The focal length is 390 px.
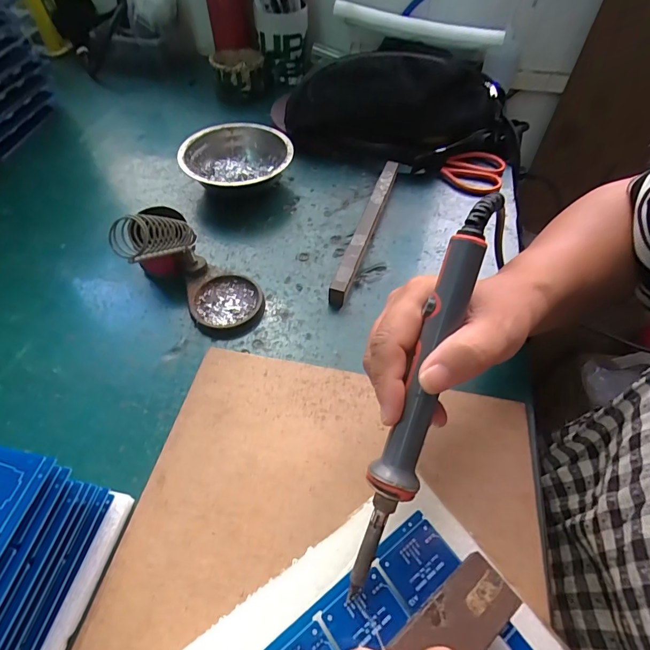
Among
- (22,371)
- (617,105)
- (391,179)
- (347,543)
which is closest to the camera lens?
(347,543)

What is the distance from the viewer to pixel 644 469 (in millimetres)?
198

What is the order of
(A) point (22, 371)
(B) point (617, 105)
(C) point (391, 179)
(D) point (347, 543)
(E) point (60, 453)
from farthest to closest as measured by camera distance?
(B) point (617, 105), (C) point (391, 179), (A) point (22, 371), (E) point (60, 453), (D) point (347, 543)

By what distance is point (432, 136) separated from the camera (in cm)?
48.8

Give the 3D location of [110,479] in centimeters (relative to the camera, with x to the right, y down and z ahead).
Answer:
(-15.0, 10.8, 27.6)

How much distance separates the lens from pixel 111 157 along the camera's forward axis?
508 millimetres

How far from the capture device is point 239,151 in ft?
1.598

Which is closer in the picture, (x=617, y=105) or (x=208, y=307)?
(x=208, y=307)

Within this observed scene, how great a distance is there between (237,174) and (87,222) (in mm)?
175

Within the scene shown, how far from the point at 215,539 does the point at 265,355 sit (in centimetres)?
14.2

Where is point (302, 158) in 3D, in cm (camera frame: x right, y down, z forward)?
(-2.8, -20.5, 48.5)

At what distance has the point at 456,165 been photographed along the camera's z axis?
0.482 metres

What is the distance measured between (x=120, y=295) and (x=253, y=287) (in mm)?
127

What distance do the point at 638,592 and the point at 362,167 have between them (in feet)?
1.468

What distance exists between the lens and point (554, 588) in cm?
26.1

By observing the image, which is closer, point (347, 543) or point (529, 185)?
point (347, 543)

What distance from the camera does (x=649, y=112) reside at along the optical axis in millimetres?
561

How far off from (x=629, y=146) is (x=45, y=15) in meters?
0.938

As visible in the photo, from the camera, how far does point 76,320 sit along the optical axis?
36.0 cm

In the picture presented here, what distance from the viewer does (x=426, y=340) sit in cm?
19.9

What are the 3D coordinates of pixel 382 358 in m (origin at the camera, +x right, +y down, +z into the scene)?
(0.029, 0.017, 0.201)

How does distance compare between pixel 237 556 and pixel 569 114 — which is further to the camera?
pixel 569 114

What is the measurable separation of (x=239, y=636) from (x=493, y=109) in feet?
1.805
